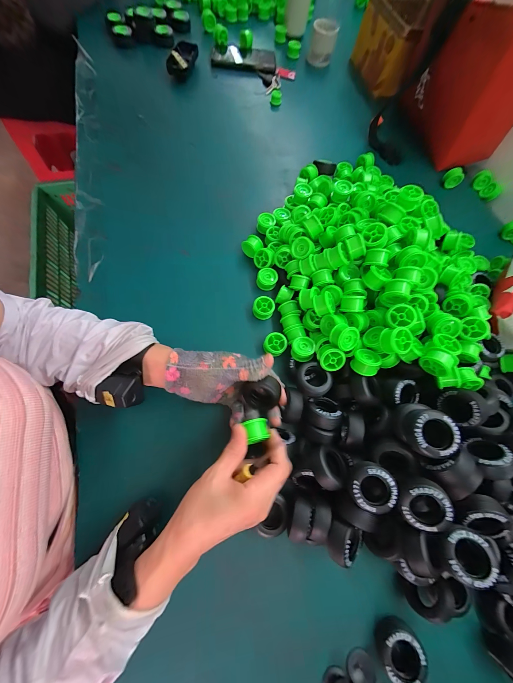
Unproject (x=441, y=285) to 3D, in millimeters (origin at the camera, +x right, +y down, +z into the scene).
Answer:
(297, -90, 378)

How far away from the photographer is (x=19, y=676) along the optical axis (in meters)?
0.193

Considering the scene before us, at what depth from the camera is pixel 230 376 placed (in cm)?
28.2

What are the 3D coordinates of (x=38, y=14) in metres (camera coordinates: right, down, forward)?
(-0.609, -0.916, 0.659)

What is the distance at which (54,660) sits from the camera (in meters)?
0.199

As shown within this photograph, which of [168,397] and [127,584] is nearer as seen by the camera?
[127,584]

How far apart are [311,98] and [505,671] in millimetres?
1217

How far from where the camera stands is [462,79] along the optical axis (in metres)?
0.475

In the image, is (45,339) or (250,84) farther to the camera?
(250,84)

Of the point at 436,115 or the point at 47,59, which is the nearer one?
the point at 436,115

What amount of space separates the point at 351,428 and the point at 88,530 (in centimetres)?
34.2

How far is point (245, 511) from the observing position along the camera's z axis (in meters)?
0.219

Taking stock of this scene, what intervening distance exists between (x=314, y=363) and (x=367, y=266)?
16.6 centimetres

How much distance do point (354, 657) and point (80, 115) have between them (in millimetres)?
1023

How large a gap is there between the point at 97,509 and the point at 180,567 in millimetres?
144

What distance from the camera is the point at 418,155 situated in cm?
60.8

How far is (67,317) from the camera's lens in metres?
0.306

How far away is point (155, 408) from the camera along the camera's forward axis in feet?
1.145

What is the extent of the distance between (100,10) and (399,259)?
939mm

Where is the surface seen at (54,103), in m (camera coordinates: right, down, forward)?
(-0.720, -0.848, 0.838)

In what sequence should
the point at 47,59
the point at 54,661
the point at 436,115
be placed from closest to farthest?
the point at 54,661, the point at 436,115, the point at 47,59

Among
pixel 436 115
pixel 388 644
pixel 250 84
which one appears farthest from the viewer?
pixel 250 84

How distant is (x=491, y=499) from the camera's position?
26.3 centimetres
